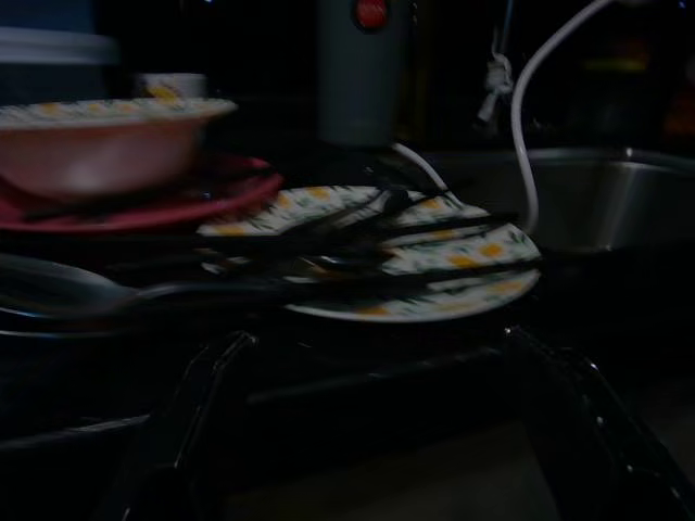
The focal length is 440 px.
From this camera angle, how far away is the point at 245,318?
7.10 inches

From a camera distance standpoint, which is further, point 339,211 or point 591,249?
point 591,249

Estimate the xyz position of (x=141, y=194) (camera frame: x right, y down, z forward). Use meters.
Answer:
(-0.146, -0.045, 0.307)

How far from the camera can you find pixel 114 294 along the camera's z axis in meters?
0.166

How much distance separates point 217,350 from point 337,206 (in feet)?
0.806

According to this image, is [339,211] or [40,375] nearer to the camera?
[40,375]

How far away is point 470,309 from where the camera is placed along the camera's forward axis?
0.188 m

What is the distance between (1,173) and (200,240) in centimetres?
16.9

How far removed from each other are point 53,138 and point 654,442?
0.303 m

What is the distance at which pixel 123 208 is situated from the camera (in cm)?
29.6

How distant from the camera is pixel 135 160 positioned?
28.7 centimetres

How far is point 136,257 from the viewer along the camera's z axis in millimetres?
214

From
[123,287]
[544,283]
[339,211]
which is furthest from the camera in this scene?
[339,211]

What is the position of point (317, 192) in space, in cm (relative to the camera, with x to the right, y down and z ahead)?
(-2.6, -5.1, 34.1)

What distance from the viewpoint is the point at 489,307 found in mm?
194

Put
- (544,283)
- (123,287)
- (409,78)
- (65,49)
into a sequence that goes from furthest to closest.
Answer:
(409,78) > (65,49) > (544,283) > (123,287)

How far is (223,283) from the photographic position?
0.183m

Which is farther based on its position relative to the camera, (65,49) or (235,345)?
(65,49)

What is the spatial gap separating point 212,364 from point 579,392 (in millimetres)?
68

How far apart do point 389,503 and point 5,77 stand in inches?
17.72

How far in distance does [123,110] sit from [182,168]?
10.6 centimetres

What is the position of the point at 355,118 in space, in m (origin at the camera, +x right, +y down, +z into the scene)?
(0.005, -0.178, 0.560)

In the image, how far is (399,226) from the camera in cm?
28.9
